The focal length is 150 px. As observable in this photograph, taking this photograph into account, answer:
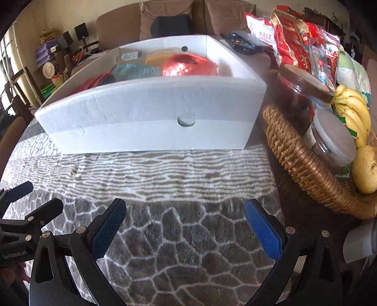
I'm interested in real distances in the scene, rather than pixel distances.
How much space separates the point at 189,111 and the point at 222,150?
7.6 centimetres

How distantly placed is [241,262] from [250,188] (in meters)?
0.086

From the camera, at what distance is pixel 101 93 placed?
0.385 feet

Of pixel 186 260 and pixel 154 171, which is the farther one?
pixel 154 171

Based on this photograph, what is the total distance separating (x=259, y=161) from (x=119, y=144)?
19.0 cm

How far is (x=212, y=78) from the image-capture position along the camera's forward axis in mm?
115

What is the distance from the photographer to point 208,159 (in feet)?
0.599

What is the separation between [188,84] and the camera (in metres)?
0.116

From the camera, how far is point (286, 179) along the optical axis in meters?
0.157

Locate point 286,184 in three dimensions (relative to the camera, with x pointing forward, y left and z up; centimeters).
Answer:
(15.3, -13.2, -3.7)

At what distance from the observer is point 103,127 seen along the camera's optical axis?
15.5 centimetres

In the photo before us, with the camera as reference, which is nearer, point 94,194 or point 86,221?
point 86,221

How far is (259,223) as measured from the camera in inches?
3.18

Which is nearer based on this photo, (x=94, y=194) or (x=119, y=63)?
(x=94, y=194)

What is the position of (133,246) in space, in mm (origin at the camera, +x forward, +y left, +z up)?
(123, 53, -94)

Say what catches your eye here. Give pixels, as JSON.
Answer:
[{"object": "lidded jar", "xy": [329, 138]}]

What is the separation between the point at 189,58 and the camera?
0.660 feet

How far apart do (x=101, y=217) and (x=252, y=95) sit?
0.524ft
